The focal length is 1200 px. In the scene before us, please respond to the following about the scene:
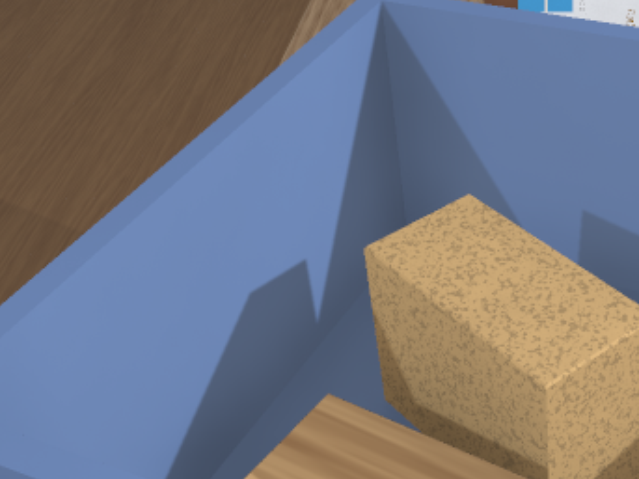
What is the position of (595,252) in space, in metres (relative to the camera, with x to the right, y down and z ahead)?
(0.114, 0.006, 0.491)

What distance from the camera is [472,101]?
0.48m

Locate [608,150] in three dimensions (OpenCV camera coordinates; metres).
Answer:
(0.112, -0.035, 0.458)

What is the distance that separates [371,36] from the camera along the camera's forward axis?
0.47 metres

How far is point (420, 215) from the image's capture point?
0.53 meters

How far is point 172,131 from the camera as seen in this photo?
2.23m

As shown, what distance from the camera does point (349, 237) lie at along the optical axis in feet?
1.62

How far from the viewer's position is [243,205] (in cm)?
42.1

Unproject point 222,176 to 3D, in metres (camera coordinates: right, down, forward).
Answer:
(-0.032, -0.021, 0.407)

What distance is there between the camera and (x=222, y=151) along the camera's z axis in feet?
1.32

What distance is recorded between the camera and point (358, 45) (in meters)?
0.47

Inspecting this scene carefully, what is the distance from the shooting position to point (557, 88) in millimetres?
454
